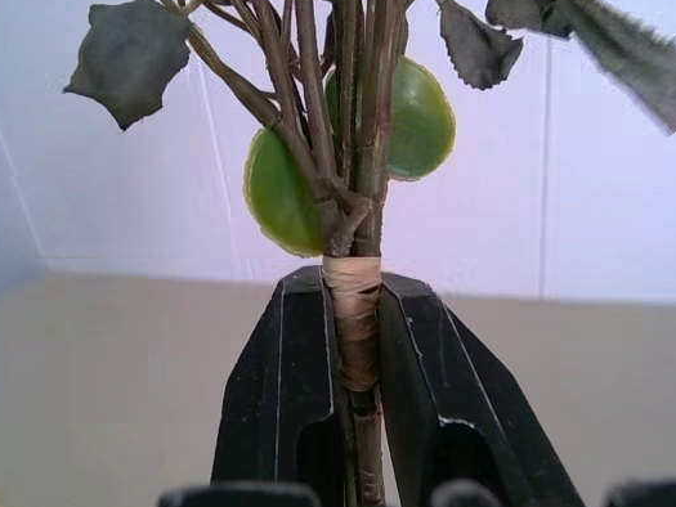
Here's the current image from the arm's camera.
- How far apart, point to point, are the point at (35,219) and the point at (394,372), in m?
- Around 0.904 meters, point to point.
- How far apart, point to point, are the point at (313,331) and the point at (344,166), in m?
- Around 0.033 meters, point to point.
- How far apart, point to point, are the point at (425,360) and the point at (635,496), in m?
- Around 0.027 meters, point to point.
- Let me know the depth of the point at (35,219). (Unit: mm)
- Estimated at 819 millimeters.
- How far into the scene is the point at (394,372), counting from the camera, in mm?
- 79 millimeters.
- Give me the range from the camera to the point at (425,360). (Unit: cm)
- 6.9 centimeters.
